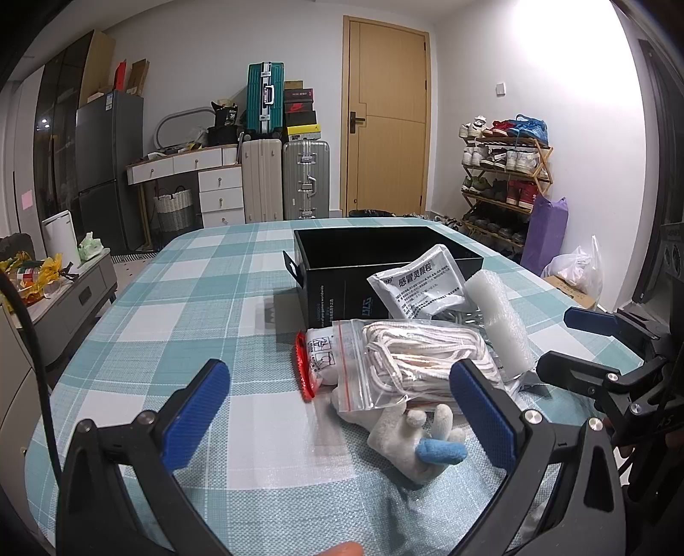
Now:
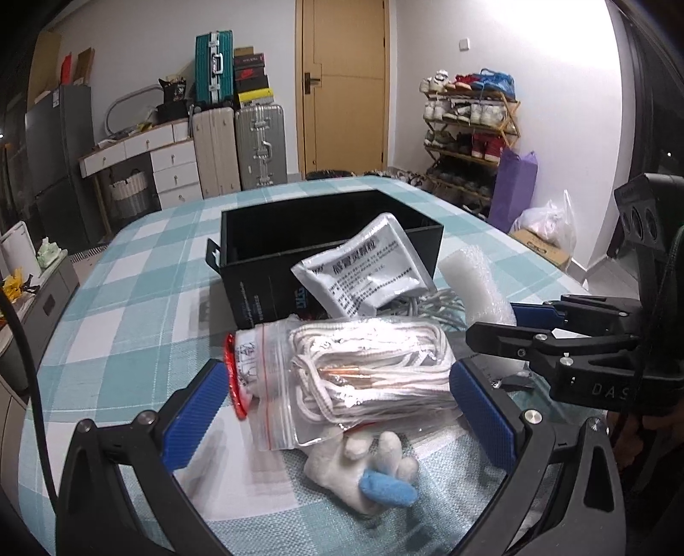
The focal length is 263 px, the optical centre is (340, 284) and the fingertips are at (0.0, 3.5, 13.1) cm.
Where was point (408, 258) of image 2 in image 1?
[456, 280]
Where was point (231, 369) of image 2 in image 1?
[301, 359]
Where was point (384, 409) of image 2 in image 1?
[437, 389]
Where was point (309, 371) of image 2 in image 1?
[384, 353]
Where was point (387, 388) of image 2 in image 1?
[443, 370]
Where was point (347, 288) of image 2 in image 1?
[408, 299]
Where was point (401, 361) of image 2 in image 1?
[451, 355]
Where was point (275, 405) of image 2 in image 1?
[352, 379]
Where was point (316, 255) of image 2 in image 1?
[386, 270]
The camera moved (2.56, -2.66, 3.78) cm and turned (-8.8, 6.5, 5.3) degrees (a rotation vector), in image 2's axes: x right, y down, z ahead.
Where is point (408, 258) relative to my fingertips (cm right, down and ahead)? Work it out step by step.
Same point in image 1: (456, 280)
Lens distortion: small
Without the rotation = (456, 280) rotated by (8.8, -6.5, -5.3) degrees = (421, 231)
Disparity in y = 231 − 258 = -27 px
Pixels from centre = 231 − 284 = -53 px
Depth = (focal length × move down − pixels from centre × move ahead) ÷ disparity = (263 × (-2.66) − (-53) × 3.78) ÷ (-27) = (-699.58 − (-200.34)) ÷ (-27) = -499.24 ÷ (-27) = 18.5 cm
Right of the camera = (x − centre x) × depth ÷ focal length = (408 − 340) × 18.5 ÷ 263 = 4.8 cm
Down from the camera = (y − centre y) × depth ÷ focal length = (258 − 284) × 18.5 ÷ 263 = -1.8 cm
Offset = (right, down, depth) − fingertips = (4.8, -1.8, 18.5) − (0.0, 3.5, 13.1) = (4.8, -5.3, 5.4) cm
Between the fingers? no
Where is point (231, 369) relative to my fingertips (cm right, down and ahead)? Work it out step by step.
Same point in image 1: (301, 359)
Lens distortion: too large to triangulate
Depth by eye ≈ 16.4 cm
Right of the camera ≈ -7.5 cm
Down from the camera ≈ 5.9 cm
Offset = (right, down, depth) − fingertips = (-7.5, 5.9, 16.4) − (0.0, 3.5, 13.1) = (-7.5, 2.4, 3.3) cm
Between the fingers? no
